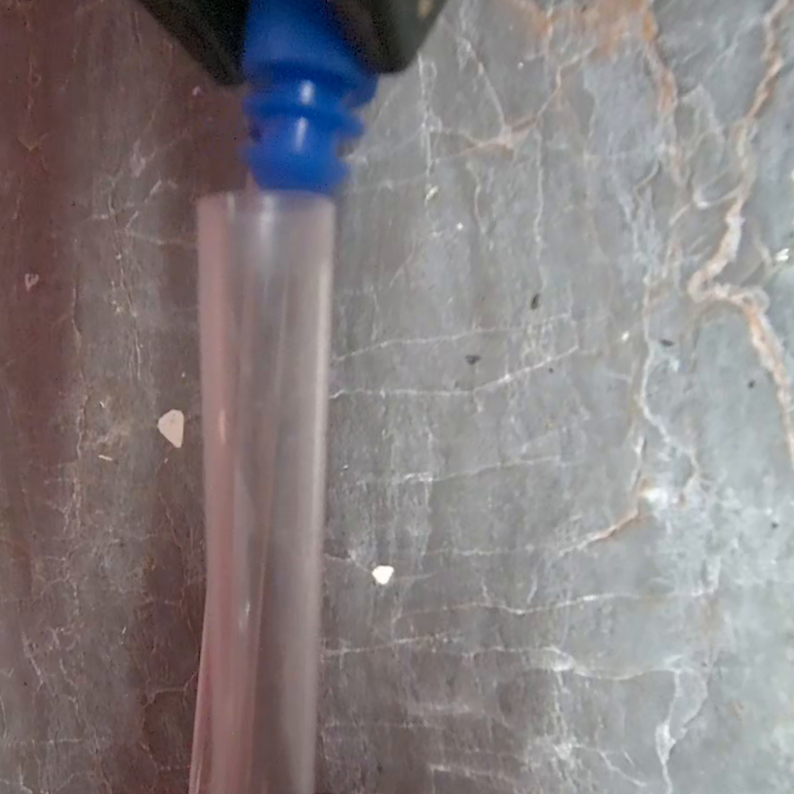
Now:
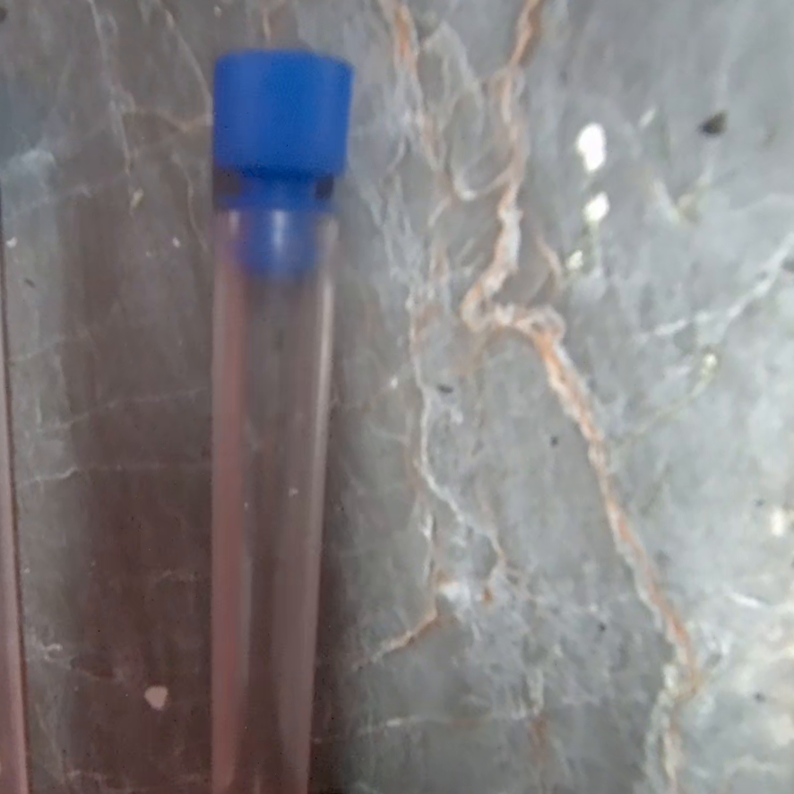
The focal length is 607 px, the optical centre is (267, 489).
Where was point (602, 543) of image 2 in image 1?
[781, 462]
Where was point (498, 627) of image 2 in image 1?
[688, 524]
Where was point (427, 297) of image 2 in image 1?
[661, 275]
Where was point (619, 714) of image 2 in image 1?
[781, 593]
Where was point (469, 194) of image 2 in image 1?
[703, 204]
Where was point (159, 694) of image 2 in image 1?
[386, 572]
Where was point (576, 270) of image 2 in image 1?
[782, 262]
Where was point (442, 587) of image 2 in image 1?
[645, 492]
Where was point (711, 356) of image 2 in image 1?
out of view
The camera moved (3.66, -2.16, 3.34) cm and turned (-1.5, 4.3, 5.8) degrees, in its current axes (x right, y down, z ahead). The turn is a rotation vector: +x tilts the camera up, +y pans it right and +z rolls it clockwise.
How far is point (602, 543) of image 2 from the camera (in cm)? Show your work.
Same point in image 1: (781, 462)
Lens distortion: small
Corrected for the turn = (781, 462) rotated by (1.5, -4.3, -5.8) degrees = (703, 401)
Disparity in y = 401 - 543 = -142 px
Pixels from centre = 401 - 489 = -88 px
Depth = (focal length × move down - pixels from centre × move ahead) / disparity = (607 × (-2.16) - (-88) × 3.34) / (-142) = (-1311.12 - (-293.92)) / (-142) = -1017.2 / (-142) = 7.2 cm
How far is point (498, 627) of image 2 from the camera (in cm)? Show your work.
Same point in image 1: (688, 524)
Lens distortion: small, but non-square pixels can throw off triangulation
Depth ≈ 8.1 cm
